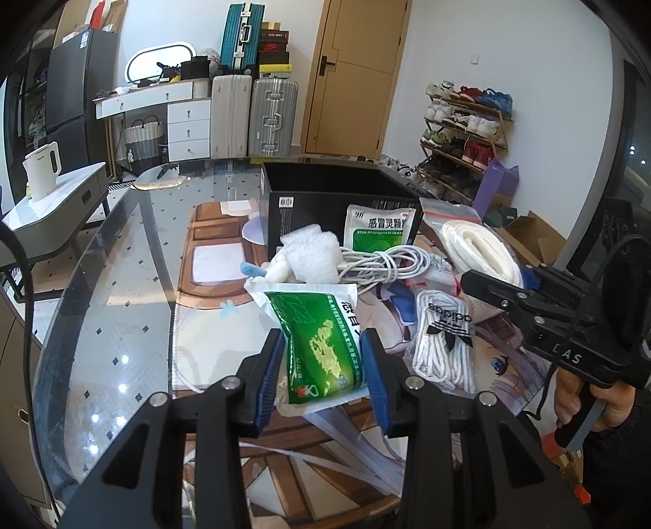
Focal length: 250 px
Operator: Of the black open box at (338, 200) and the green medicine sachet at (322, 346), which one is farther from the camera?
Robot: The black open box
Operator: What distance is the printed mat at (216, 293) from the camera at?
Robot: 21.0 centimeters
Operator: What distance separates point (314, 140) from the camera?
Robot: 231.7 centimeters
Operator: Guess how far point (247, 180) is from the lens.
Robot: 44.1 centimeters
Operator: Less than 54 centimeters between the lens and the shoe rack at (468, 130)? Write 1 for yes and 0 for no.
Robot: 0
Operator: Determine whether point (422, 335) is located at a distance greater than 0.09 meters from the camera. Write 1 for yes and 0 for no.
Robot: 1
